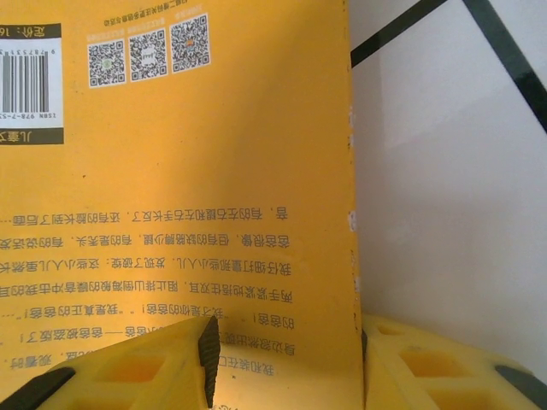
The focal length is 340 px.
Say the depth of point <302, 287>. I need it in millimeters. 87 mm
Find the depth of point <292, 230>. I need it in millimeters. 87 mm
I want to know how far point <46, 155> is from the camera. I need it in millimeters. 122 mm
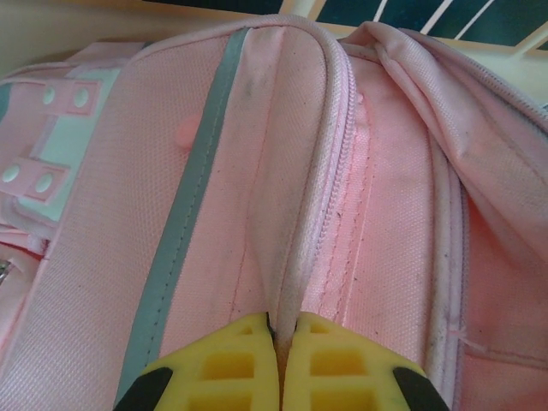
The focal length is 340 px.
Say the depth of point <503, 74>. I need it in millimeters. 515 mm
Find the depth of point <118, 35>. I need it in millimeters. 320 mm
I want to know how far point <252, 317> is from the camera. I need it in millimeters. 86 mm
